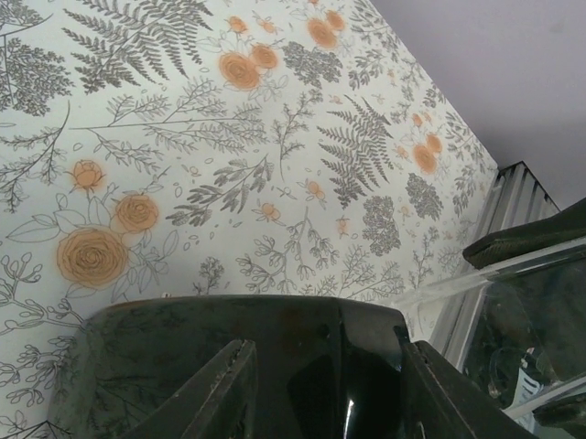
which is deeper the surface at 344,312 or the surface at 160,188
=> The surface at 160,188
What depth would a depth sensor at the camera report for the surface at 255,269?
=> 31.3 centimetres
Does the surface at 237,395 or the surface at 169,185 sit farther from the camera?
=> The surface at 169,185
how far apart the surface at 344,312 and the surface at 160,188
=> 23.1 centimetres
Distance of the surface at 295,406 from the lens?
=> 9.3 centimetres
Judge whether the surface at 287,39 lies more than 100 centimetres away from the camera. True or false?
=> False
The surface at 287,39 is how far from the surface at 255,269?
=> 26.1 centimetres
